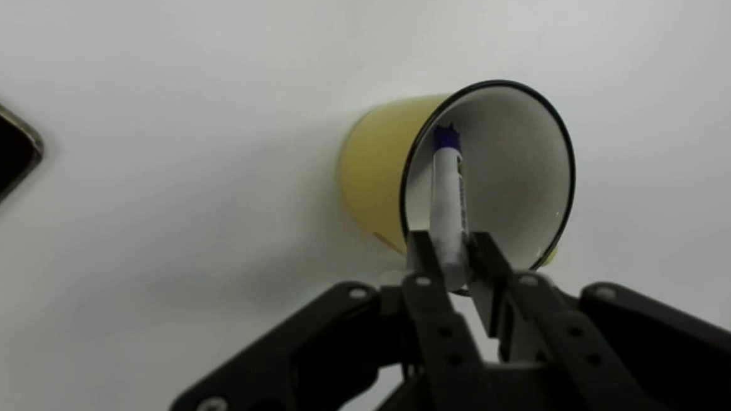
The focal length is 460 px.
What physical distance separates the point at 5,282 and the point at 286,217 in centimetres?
12.9

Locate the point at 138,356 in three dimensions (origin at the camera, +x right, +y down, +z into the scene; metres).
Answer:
(-0.116, 0.077, 0.236)

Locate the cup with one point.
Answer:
[376, 163]

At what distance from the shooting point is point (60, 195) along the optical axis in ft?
0.688

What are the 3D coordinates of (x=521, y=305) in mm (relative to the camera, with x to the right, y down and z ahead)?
(39, 25, 115)

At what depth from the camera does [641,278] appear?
0.394 meters

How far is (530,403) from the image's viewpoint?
0.282ft

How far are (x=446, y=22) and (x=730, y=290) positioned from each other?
413 millimetres

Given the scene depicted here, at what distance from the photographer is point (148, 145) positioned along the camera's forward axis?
0.220 m

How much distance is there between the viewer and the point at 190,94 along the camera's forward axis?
0.224m

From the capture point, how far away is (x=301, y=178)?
25.4 cm

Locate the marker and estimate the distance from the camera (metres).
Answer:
[447,194], 0.193 metres

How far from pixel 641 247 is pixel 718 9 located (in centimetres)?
20.2

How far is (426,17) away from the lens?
10.50 inches

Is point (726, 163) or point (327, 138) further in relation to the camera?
point (726, 163)

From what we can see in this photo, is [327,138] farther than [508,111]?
Yes

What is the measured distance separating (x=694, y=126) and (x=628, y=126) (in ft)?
0.269

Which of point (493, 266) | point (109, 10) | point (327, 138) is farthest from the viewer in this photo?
point (327, 138)

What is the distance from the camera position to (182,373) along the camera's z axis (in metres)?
0.247
